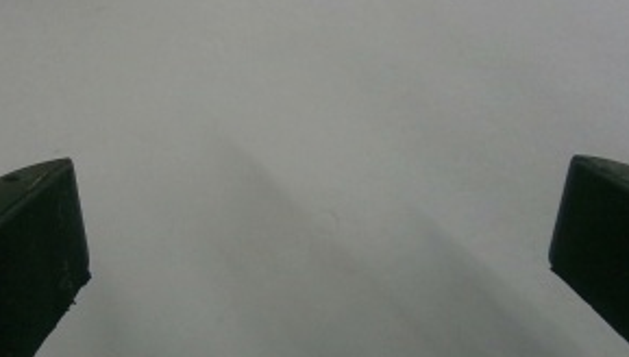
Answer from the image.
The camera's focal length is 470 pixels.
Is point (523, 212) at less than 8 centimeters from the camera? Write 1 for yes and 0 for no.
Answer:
0
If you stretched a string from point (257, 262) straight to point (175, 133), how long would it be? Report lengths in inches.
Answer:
Looks like 2 inches.
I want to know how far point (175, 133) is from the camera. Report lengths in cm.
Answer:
Approximately 15 centimeters.
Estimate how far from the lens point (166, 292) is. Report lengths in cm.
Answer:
The depth is 13 centimeters.
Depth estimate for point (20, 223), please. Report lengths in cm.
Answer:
7 centimeters or so.
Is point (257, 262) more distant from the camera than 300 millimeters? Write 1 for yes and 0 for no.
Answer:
0
